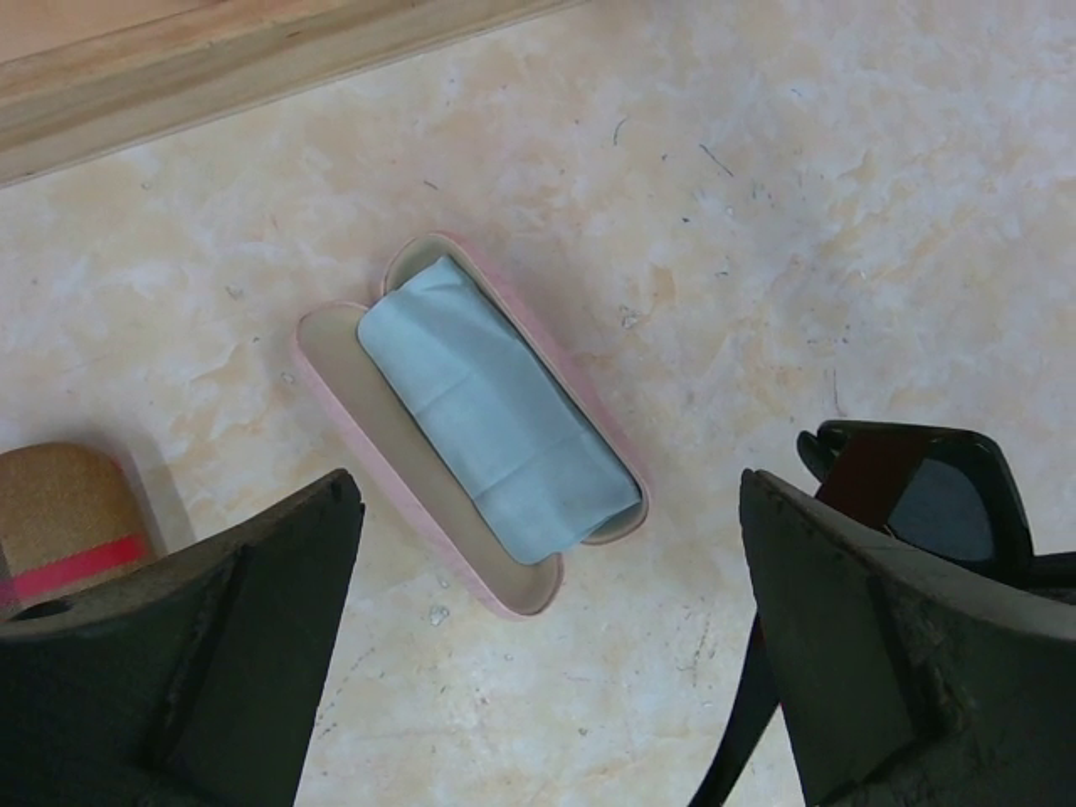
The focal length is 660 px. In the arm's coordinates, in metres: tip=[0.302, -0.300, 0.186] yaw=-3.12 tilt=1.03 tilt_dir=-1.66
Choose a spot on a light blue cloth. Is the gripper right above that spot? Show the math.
Light blue cloth: at (543, 478)
Going straight down, the gripper lands at: (496, 496)
Error right in the picture ≈ 0.022 m
Error up in the picture ≈ 0.009 m
Picture right, in the arm's axes = (cos(yaw), sin(yaw)) = (cos(-3.12), sin(-3.12)) = (-1.000, -0.022)
Picture up, in the arm's axes = (-sin(yaw), cos(yaw)) = (0.022, -1.000)
Move = error right × picture right + error up × picture up = 0.022 × (-1.000, -0.022) + 0.009 × (0.022, -1.000) = (-0.022, -0.009) m
Goal = tip + move = (0.302, -0.300) + (-0.022, -0.009) = (0.280, -0.309) m
Length of the move = √((-0.022)² + (-0.009)²) = 0.024 m
Lined up (within 0.02 m)? 0.024 ≥ 0.02, so no
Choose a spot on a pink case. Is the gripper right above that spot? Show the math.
Pink case: at (363, 407)
Going straight down, the gripper lands at: (496, 496)
Error right in the picture ≈ -0.057 m
Error up in the picture ≈ 0.036 m
Picture right, in the arm's axes = (cos(yaw), sin(yaw)) = (cos(-3.12), sin(-3.12)) = (-1.000, -0.022)
Picture up, in the arm's axes = (-sin(yaw), cos(yaw)) = (0.022, -1.000)
Move = error right × picture right + error up × picture up = -0.057 × (-1.000, -0.022) + 0.036 × (0.022, -1.000) = (0.058, -0.035) m
Goal = tip + move = (0.302, -0.300) + (0.058, -0.035) = (0.360, -0.335) m
Length of the move = √(0.058² + (-0.035)²) = 0.068 m
Lined up (within 0.02 m)? 0.068 ≥ 0.02, so no
